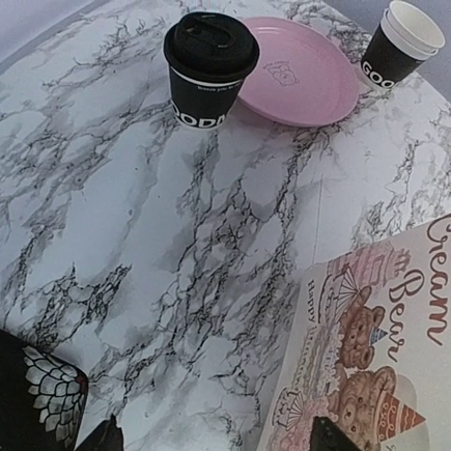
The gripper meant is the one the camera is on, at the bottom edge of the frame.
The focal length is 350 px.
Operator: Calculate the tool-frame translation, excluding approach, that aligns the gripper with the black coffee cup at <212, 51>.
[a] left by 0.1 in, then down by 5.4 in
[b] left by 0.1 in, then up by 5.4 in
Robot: [b] left by 0.1 in, then up by 5.4 in
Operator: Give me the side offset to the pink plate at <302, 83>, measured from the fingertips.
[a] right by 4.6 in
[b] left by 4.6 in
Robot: [a] right by 4.6 in
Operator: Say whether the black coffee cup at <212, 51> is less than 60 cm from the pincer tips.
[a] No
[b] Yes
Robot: [b] Yes
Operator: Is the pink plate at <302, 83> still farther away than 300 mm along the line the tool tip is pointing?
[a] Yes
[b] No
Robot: [a] Yes
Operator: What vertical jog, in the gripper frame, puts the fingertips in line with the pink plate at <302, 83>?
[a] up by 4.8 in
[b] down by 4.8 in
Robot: [a] up by 4.8 in
